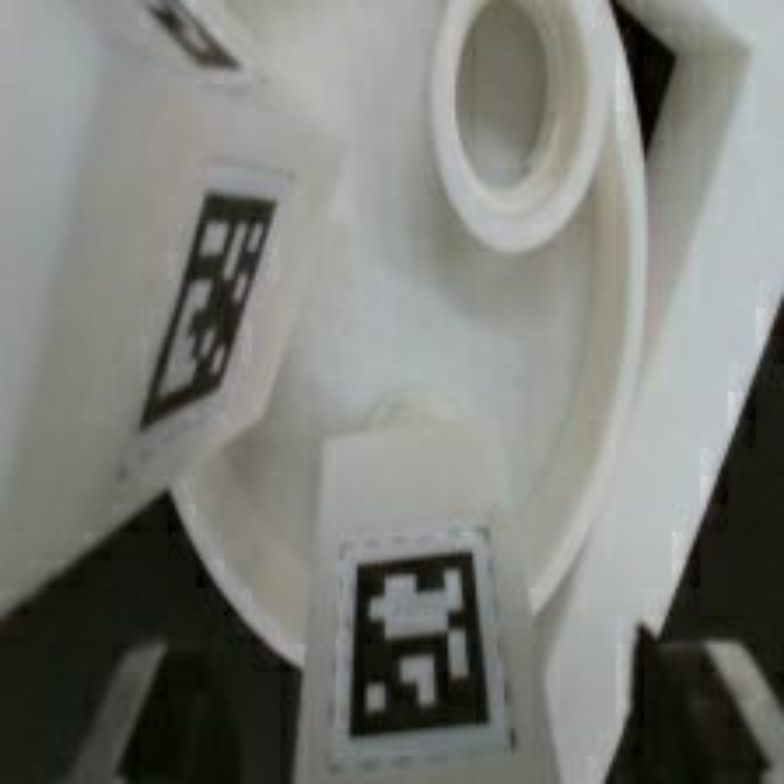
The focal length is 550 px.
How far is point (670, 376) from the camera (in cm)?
11.2
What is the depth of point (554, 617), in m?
0.124
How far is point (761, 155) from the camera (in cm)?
10.5
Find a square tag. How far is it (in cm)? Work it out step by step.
Location: (421, 666)
Endpoints: (338, 654), (494, 639)
Span in the image = sqrt((494 - 338)^2 + (654 - 639)^2) = 157 px
Physical span ≈ 2.4 cm
Distance = focal length * physical span / span in the image = 550 * 2.4 / 157 = 8.4 cm
